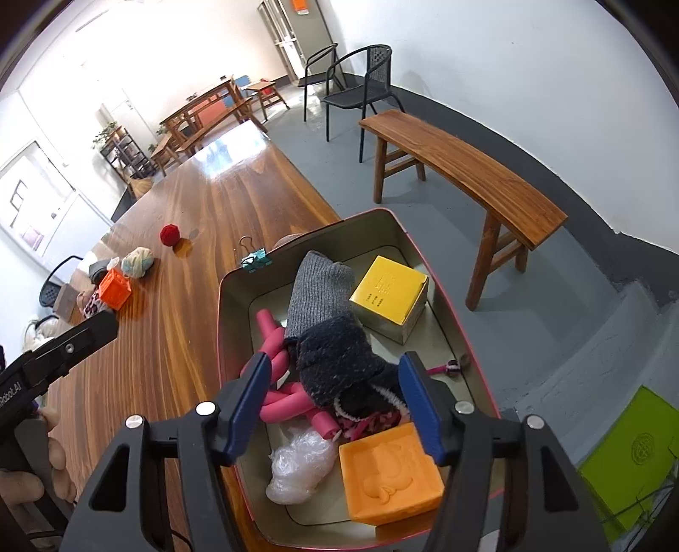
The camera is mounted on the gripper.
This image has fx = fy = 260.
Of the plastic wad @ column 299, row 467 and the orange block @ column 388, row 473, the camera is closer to the orange block.
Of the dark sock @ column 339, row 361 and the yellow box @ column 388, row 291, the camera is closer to the dark sock.
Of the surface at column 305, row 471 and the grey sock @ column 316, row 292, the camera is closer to the surface at column 305, row 471.
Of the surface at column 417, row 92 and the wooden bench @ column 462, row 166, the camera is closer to the wooden bench @ column 462, row 166.
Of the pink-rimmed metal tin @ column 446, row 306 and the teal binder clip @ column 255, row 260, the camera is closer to the pink-rimmed metal tin.
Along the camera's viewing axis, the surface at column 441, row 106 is 138.9 cm out.
